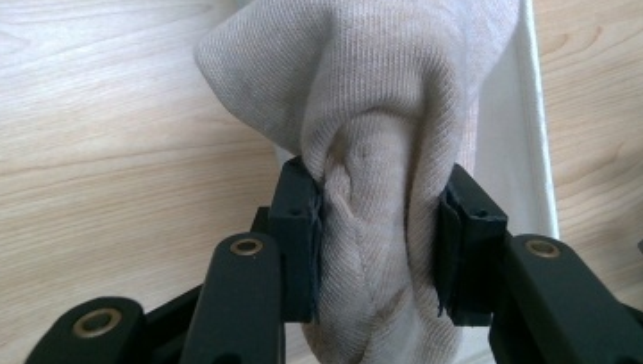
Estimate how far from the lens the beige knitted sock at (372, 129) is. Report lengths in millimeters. 89 millimeters
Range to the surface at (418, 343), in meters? 0.103 meters
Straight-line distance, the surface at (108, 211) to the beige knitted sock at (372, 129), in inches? 7.3 inches
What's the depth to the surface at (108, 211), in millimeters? 218 millimeters
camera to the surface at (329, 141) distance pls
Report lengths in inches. 3.6 inches
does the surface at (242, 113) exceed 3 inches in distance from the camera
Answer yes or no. yes
